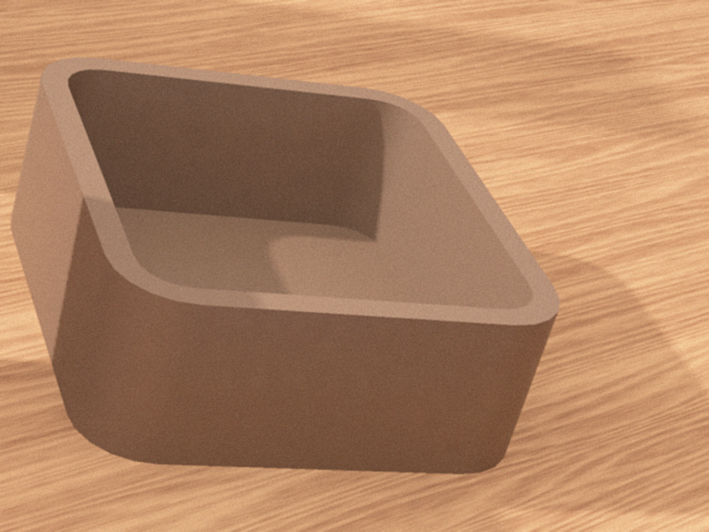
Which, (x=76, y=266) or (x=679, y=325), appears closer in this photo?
(x=76, y=266)

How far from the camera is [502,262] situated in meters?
0.543

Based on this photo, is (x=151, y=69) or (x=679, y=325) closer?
(x=151, y=69)

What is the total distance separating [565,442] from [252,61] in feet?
0.732

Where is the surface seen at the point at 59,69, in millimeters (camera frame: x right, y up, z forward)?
(-82, 54, 563)

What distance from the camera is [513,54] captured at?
2.595 feet

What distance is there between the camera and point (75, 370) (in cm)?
50.1

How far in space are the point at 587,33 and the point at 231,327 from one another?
38.8 centimetres

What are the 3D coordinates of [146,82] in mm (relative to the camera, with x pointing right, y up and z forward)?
(-59, 52, 577)

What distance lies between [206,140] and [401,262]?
0.068 m

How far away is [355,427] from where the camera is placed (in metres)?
0.510

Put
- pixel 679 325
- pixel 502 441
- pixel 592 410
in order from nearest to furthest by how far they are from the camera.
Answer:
1. pixel 502 441
2. pixel 592 410
3. pixel 679 325

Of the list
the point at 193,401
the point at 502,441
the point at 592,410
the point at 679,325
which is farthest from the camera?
the point at 679,325

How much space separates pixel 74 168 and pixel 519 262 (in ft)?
0.391

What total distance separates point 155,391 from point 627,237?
0.240 meters

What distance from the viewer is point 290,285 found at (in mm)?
584

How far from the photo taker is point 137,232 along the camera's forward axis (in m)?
0.587

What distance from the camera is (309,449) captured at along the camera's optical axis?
51.0 centimetres

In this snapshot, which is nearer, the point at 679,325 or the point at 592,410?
the point at 592,410

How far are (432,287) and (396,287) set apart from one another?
0.064ft

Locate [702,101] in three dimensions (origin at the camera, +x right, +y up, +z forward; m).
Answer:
(0.137, 0.065, 0.801)

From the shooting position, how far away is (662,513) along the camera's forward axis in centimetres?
53.9

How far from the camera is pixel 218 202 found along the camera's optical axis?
606 mm
